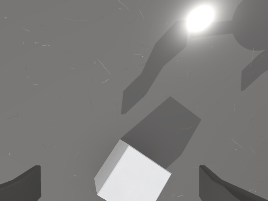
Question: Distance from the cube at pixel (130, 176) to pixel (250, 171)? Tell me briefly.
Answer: Measured in 3D, the distance from pixel (250, 171) to the cube at pixel (130, 176) is 171 mm.

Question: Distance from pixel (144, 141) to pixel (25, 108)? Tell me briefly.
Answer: Measured in 3D, the distance from pixel (25, 108) to pixel (144, 141) is 125 mm.

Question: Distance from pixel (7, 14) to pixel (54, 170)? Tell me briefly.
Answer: Measured in 3D, the distance from pixel (54, 170) to pixel (7, 14) is 159 mm.

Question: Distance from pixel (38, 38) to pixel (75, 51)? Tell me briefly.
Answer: Measured in 3D, the distance from pixel (75, 51) to pixel (38, 38) is 37 mm.

